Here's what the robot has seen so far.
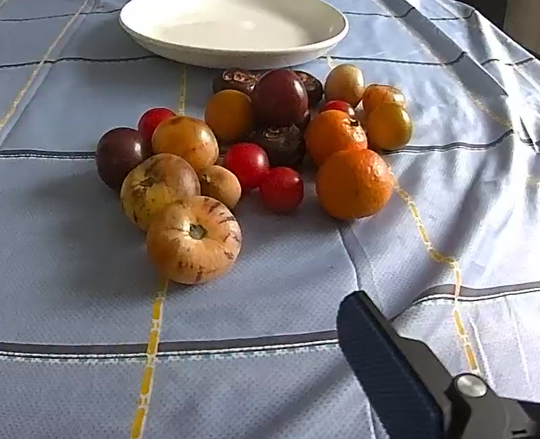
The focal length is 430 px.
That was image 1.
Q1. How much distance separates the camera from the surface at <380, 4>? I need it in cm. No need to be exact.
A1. 63 cm.

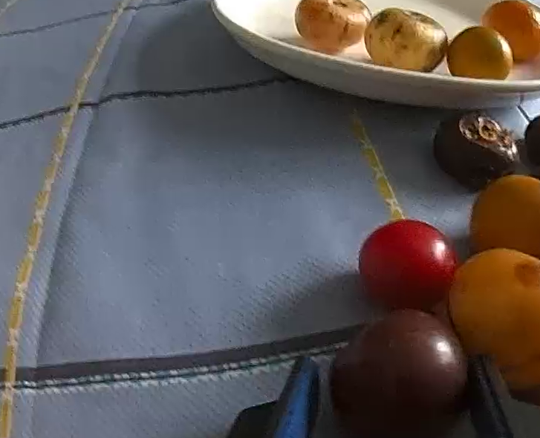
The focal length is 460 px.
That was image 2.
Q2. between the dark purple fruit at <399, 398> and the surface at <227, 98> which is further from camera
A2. The surface at <227, 98>.

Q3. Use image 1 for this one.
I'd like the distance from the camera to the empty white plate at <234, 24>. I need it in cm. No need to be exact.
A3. 48 cm.

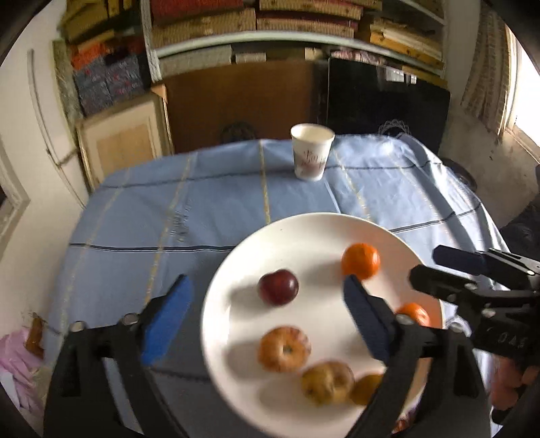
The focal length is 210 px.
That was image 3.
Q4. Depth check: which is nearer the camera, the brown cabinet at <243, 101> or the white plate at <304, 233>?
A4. The white plate.

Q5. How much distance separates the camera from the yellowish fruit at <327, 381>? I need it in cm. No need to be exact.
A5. 12 cm.

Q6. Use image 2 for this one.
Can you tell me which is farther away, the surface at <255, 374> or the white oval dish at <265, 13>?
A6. The white oval dish at <265, 13>.

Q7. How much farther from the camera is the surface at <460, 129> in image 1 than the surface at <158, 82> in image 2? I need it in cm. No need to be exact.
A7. 11 cm.

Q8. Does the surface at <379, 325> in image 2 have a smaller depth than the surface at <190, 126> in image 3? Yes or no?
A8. Yes.

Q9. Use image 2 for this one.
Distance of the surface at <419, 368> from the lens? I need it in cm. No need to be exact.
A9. 10 cm.

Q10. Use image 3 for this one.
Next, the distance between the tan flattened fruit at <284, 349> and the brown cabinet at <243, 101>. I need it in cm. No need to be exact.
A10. 112 cm.

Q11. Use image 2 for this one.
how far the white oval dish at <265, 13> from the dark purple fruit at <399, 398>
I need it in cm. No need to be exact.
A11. 29 cm.

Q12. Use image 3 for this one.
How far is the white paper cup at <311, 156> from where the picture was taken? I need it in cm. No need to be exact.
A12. 32 cm.

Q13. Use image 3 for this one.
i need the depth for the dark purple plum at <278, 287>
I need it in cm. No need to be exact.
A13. 19 cm.

